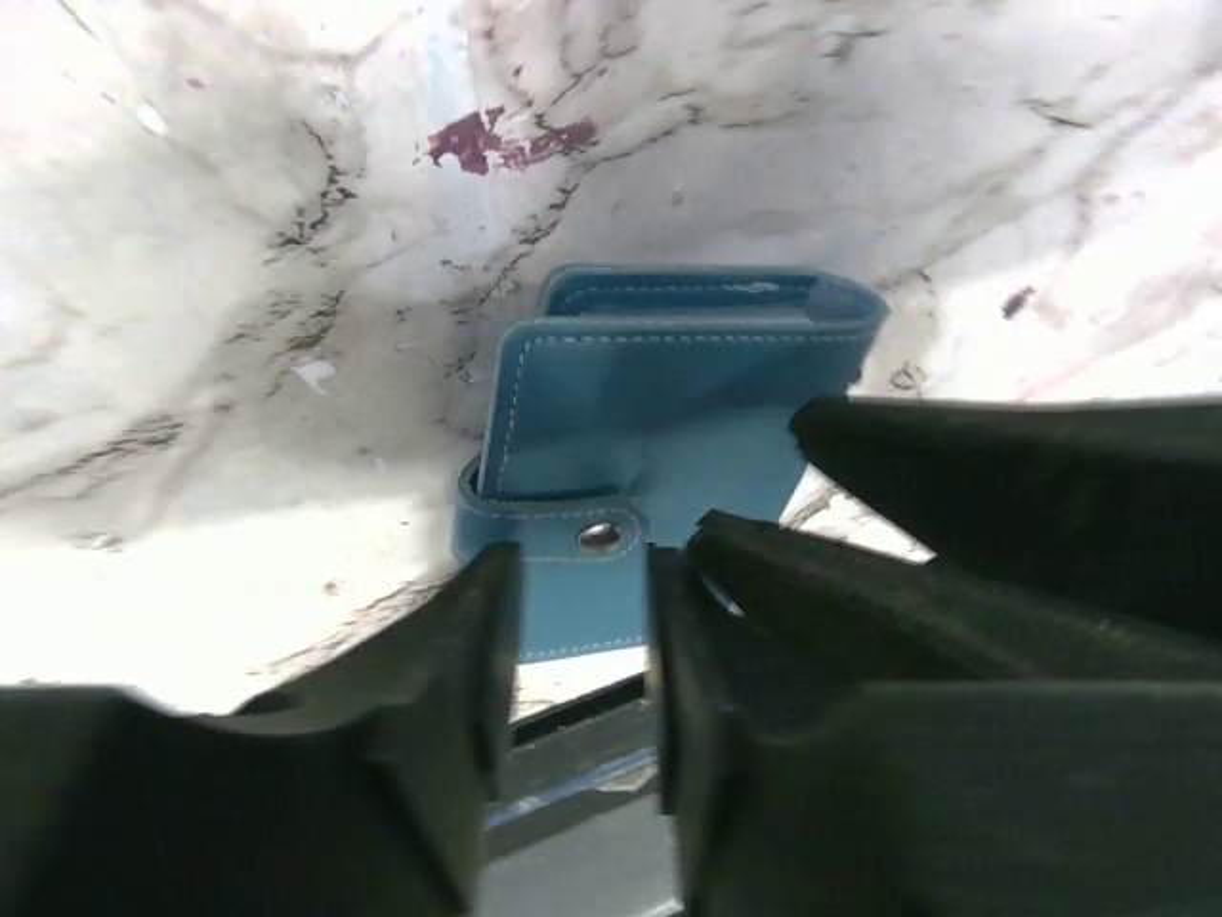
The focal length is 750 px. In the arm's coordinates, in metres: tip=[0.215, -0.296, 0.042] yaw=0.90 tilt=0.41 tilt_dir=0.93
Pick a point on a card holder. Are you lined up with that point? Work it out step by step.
Card holder: pixel (646, 396)
Going straight down, the gripper lands at: (567, 530)
Error right in the image ≈ 0.017 m
Error up in the image ≈ 0.030 m
Image right, in the arm's axes = (cos(yaw), sin(yaw)) = (cos(0.90), sin(0.90)) = (0.622, 0.783)
Image up, in the arm's axes = (-sin(yaw), cos(yaw)) = (-0.783, 0.622)
Move = error right · image right + error up · image up = 0.017 · (0.622, 0.783) + 0.030 · (-0.783, 0.622) = (-0.013, 0.032) m
Goal = tip + move = (0.215, -0.296) + (-0.013, 0.032) = (0.202, -0.264) m
Distance to move = √((-0.013)² + 0.032²) = 0.035 m
Lined up (within 0.02 m)? 0.035 ≥ 0.02, so no
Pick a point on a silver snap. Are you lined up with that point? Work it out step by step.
Silver snap: pixel (600, 535)
Going straight down, the gripper lands at: (567, 530)
Error right in the image ≈ 0.007 m
Error up in the image ≈ -0.005 m
Image right, in the arm's axes = (cos(yaw), sin(yaw)) = (cos(0.90), sin(0.90)) = (0.622, 0.783)
Image up, in the arm's axes = (-sin(yaw), cos(yaw)) = (-0.783, 0.622)
Move = error right · image right + error up · image up = 0.007 · (0.622, 0.783) + (-0.005) · (-0.783, 0.622) = (0.008, 0.002) m
Goal = tip + move = (0.215, -0.296) + (0.008, 0.002) = (0.223, -0.294) m
Distance to move = √(0.008² + 0.002²) = 0.008 m
Lined up (within 0.02 m)? 0.008 < 0.02, so yes
